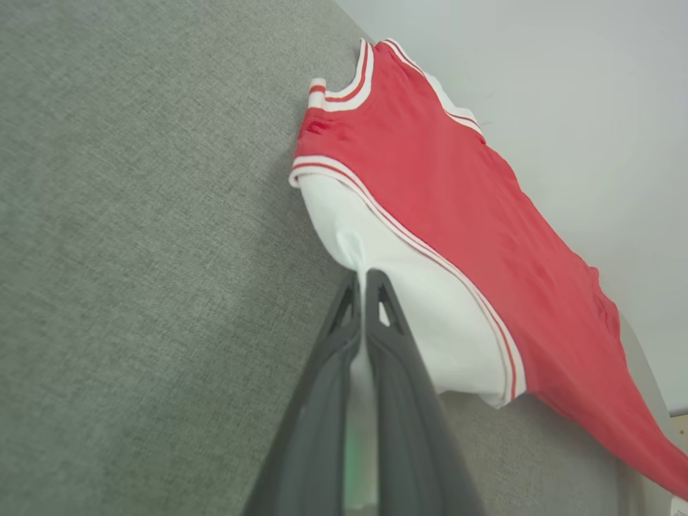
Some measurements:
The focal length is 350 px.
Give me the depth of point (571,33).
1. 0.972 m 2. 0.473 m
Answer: 2
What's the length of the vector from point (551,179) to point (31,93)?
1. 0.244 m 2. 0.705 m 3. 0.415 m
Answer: 2
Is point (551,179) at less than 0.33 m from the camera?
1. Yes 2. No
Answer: 2
